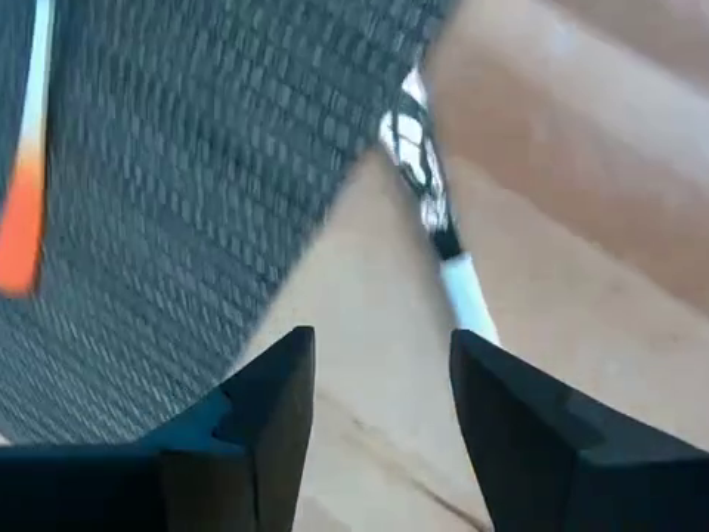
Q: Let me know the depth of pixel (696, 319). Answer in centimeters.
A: roughly 13.4 centimeters
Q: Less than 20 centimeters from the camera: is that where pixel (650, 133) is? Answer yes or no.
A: yes
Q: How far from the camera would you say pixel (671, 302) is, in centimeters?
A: roughly 13.4 centimeters
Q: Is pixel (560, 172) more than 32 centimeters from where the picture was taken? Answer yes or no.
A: no
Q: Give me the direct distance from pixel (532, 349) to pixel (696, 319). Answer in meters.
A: roughly 0.044 meters
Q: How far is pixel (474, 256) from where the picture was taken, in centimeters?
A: roughly 14.4 centimeters
